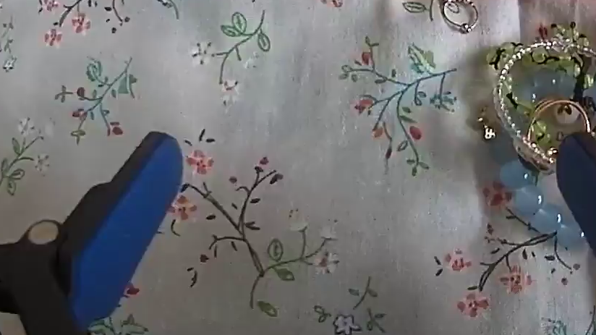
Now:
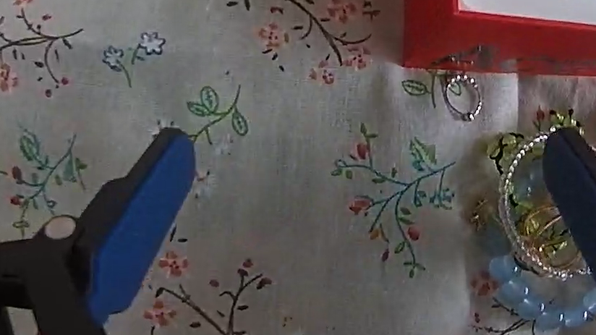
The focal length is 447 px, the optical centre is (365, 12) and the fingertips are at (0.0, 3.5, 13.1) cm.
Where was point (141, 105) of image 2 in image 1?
[185, 32]
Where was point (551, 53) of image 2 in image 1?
out of view
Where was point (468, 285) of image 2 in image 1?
[478, 192]
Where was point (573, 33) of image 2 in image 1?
out of view
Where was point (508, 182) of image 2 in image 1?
[505, 79]
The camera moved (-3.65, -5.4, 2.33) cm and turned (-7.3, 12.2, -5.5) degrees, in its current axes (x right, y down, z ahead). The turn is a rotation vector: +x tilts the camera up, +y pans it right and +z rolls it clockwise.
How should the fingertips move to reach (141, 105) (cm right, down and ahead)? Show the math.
Match in image 1: (185, 32)
Lens distortion: noticeable, but triangulation still works here
Without the rotation = (185, 32) rotated by (7.3, -12.2, 5.5) degrees = (62, -51)
Disparity in y = -51 − 105 = -156 px
Pixels from centre = -51 − 12 = -63 px
Depth = (focal length × move down − pixels from centre × move ahead) / disparity = (447 × (-5.4) − (-63) × 2.33) / (-156) = (-2413.8 − (-146.79)) / (-156) = -2267.01 / (-156) = 14.5 cm
Right of the camera ≈ -8.1 cm
Down from the camera ≈ 3.4 cm
From the fingertips = (right, down, depth) − fingertips = (-8.1, 3.4, 14.5) − (0.0, 3.5, 13.1) = (-8.1, -0.1, 1.4) cm
Would the fingertips close on that exact spot? no
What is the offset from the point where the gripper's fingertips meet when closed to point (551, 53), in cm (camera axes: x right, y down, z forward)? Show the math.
Match in image 1: out of view, so can't triangulate
Estimated depth ≈ 14.7 cm
Right of the camera ≈ 6.6 cm
Down from the camera ≈ 1.5 cm
From the fingertips = (right, down, depth) − fingertips = (6.6, 1.5, 14.7) − (0.0, 3.5, 13.1) = (6.6, -2.0, 1.6) cm
Would the fingertips close on that exact spot? no
